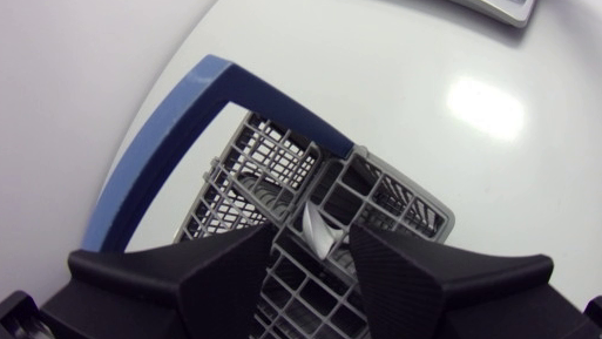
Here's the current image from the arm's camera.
Prompt: Of the spot at (174, 140) and the basket near (252, 180), which sits deeper in the scene?
a) the basket near (252, 180)
b) the spot at (174, 140)
Response: a

Prompt: Of the spot at (159, 70) and the spot at (414, 150), which sits deeper in the scene?
a) the spot at (414, 150)
b) the spot at (159, 70)
Response: b

Prompt: Of the spot at (197, 14) and the spot at (305, 241), which sits deeper in the scene?
a) the spot at (197, 14)
b) the spot at (305, 241)
Response: a

Prompt: In this photo, does the spot at (331, 97) lie less than 20 centimetres from the point the shot was taken from?
a) Yes
b) No
Response: b

Prompt: What depth would a depth sensor at the camera report for the spot at (337, 74)?
a) 19.4 centimetres
b) 30.5 centimetres
Response: b

